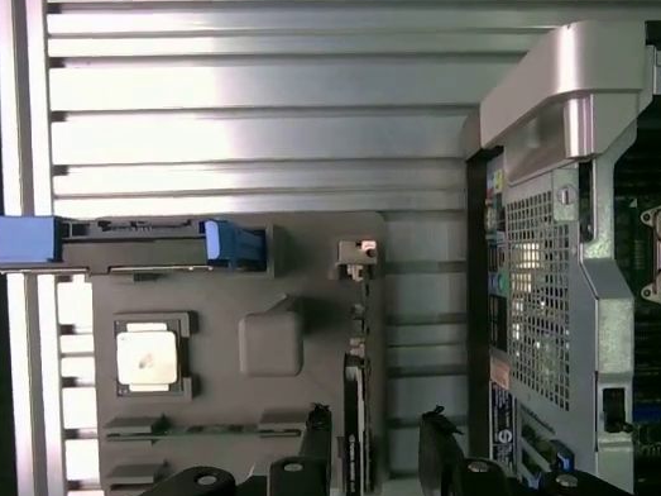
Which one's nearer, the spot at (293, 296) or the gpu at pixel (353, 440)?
the gpu at pixel (353, 440)
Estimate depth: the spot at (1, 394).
roughly 126.1 centimetres
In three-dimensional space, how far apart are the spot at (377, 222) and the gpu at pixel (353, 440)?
roughly 16.0 centimetres
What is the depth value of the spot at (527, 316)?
roughly 28.8 centimetres
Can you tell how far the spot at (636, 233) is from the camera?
roughly 35.5 centimetres
